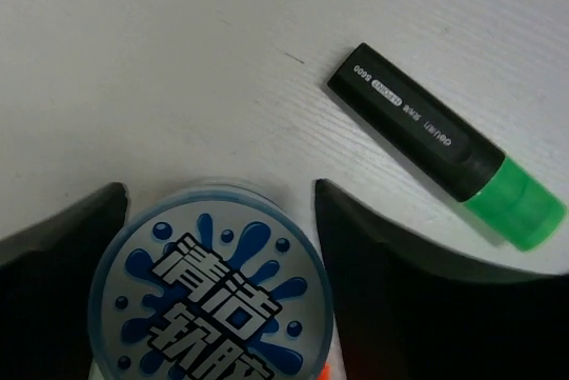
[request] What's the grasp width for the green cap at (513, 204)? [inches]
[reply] 1.3
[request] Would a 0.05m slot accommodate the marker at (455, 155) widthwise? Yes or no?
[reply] yes
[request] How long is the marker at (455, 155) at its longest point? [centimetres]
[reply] 10.6
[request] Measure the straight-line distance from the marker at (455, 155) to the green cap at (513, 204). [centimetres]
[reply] 3.0
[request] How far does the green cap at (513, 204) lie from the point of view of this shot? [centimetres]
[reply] 16.2
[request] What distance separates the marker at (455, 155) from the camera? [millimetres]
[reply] 164
